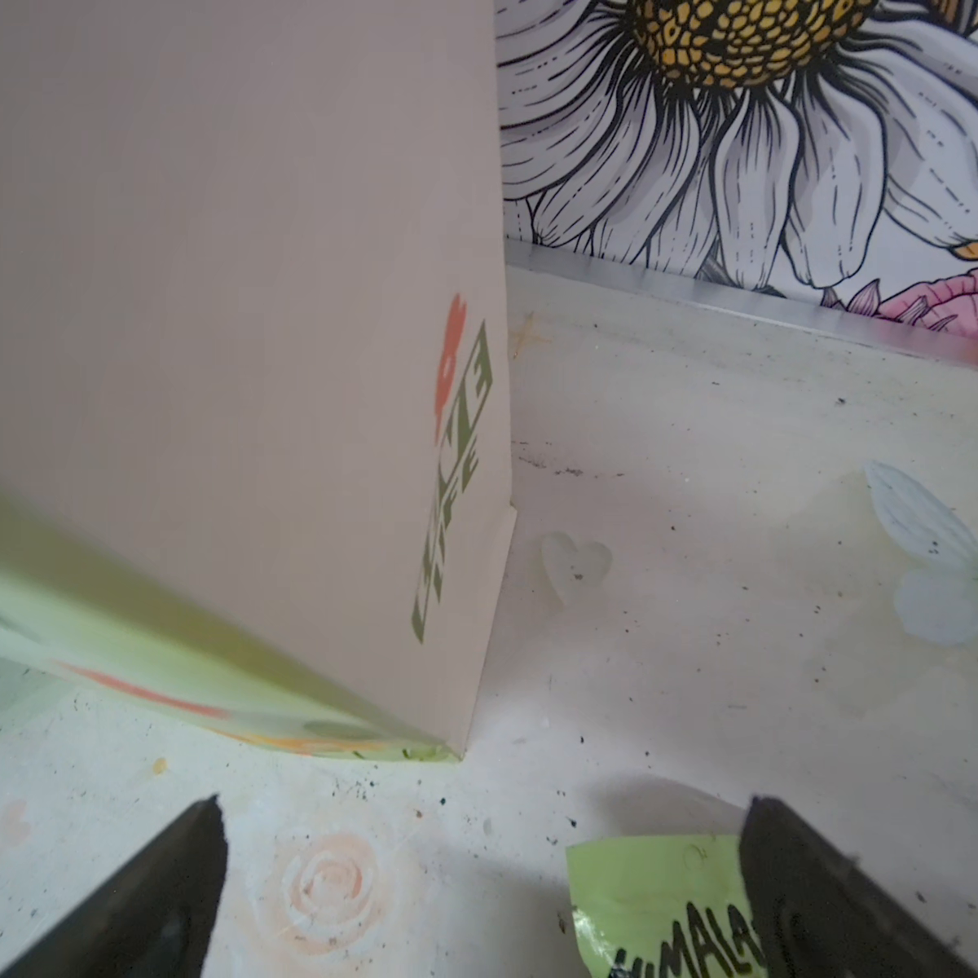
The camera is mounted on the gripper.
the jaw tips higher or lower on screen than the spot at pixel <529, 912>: higher
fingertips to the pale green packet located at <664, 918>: 12 cm
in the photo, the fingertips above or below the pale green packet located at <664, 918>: above
